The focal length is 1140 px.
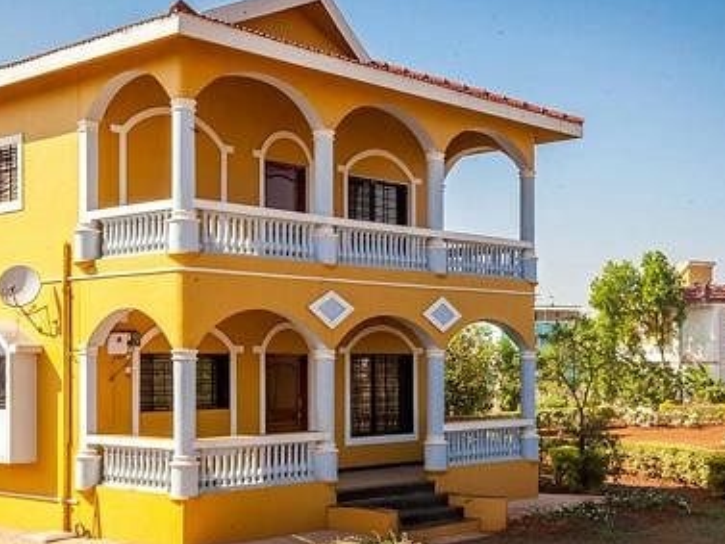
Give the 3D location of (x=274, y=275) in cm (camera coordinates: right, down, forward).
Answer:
(-124, 5, 1605)

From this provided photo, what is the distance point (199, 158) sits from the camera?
1779cm

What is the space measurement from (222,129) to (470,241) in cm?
467

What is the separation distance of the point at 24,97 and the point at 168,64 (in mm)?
3492

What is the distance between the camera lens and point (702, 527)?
18383mm

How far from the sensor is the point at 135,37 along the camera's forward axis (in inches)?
595

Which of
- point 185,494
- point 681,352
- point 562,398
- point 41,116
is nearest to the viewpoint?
point 185,494

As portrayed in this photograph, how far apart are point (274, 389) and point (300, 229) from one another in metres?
3.59

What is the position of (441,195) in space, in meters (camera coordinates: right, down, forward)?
(1.32, -1.29, 19.17)

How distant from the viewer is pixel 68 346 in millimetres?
16614

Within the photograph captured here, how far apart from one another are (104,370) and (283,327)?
11.2 ft

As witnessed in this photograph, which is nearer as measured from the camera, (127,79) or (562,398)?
(127,79)

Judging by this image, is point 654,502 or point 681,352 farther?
point 681,352

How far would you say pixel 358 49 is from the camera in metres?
20.2

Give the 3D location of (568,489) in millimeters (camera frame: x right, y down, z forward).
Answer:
(3979, 4203, 22126)

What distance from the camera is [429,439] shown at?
18715 mm

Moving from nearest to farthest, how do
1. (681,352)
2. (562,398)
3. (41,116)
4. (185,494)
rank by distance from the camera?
1. (185,494)
2. (41,116)
3. (562,398)
4. (681,352)

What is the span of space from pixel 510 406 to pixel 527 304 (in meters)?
19.8

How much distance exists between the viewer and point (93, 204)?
16.4 m

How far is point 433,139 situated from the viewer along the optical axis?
1894 centimetres

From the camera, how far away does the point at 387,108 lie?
1819cm

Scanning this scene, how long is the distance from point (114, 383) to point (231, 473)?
2587 millimetres
